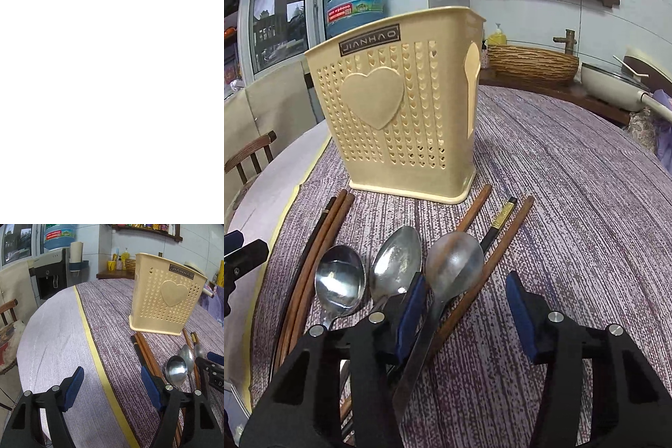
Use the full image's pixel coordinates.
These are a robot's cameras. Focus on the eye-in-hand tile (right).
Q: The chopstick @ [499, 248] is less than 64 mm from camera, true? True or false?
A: False.
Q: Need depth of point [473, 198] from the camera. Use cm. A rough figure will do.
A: Around 19 cm.
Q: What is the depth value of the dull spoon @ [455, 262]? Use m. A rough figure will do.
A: Around 0.12 m.
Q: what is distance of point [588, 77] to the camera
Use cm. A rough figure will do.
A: Around 47 cm.
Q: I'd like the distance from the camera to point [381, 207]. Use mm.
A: Around 186 mm.
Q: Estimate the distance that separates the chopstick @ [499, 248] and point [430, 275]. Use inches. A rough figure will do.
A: Around 2 in.
